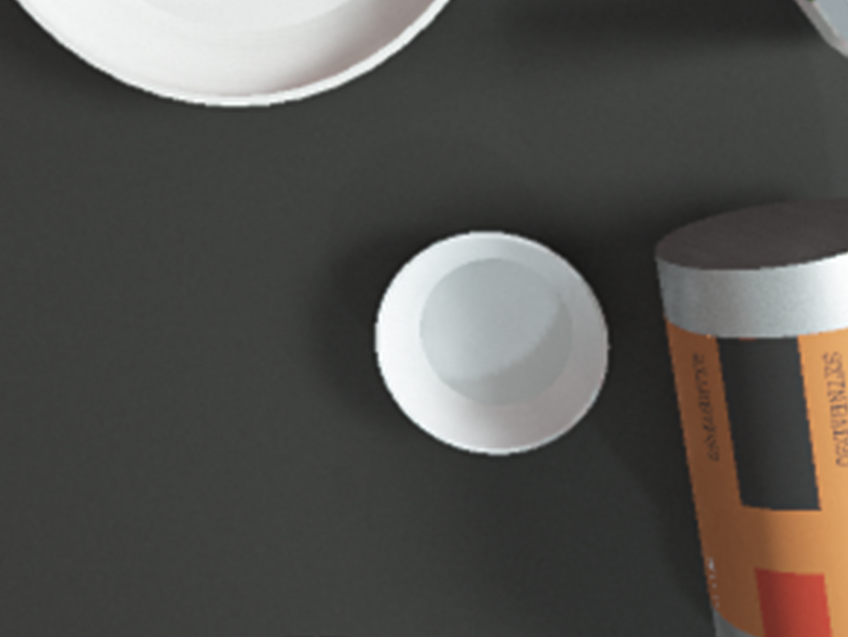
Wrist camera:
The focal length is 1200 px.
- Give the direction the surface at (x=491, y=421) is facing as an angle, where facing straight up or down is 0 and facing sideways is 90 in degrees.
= 49
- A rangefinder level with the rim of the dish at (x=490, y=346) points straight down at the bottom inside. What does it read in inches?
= 0.4
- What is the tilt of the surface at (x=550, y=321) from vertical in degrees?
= 90
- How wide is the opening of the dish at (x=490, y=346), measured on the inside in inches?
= 2.3
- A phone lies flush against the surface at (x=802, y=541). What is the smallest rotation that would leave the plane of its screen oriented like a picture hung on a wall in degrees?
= 78
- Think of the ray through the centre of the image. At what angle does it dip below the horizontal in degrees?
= 69
